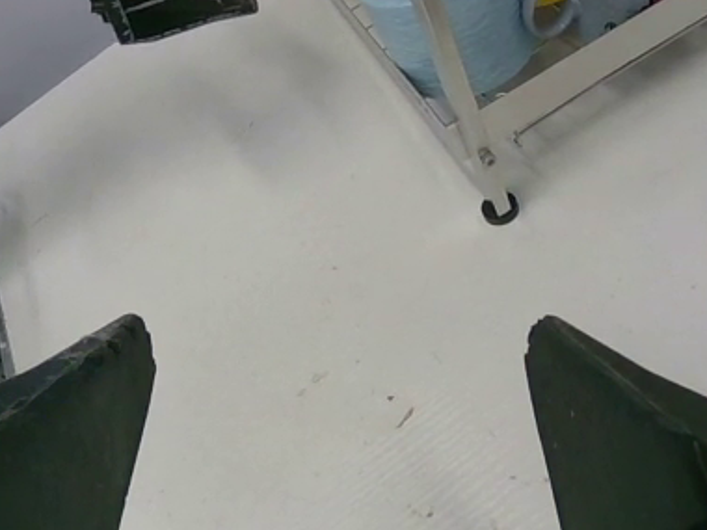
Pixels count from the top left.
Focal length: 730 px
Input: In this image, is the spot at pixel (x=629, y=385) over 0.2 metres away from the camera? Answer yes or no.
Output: No.
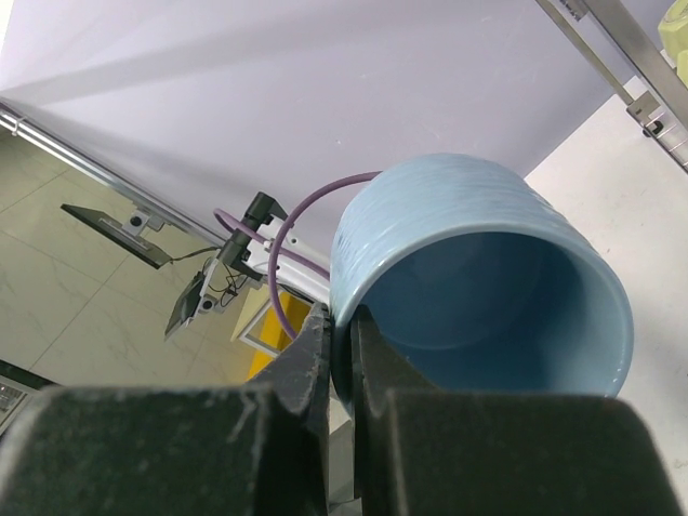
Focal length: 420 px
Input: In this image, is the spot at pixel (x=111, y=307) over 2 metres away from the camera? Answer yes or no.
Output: Yes.
